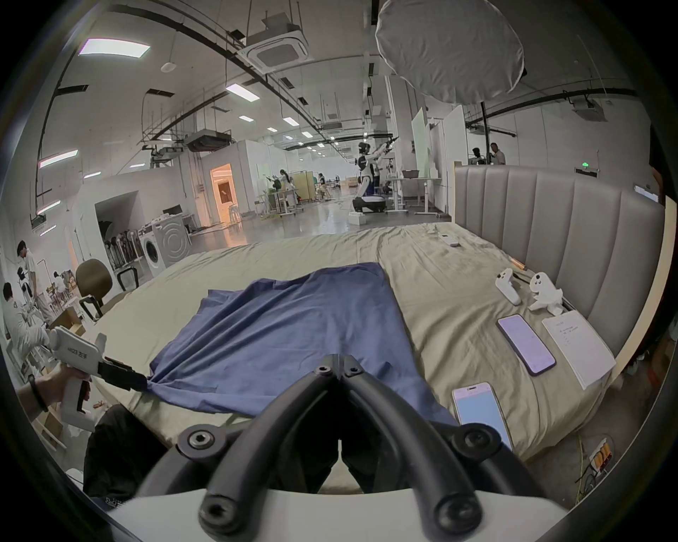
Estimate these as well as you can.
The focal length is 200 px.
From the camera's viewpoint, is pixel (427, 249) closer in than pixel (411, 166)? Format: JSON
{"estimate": true}
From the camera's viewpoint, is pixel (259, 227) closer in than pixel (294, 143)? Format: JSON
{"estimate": true}
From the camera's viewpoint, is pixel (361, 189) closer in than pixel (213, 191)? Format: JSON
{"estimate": true}
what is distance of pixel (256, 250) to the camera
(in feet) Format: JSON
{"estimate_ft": 3.5}
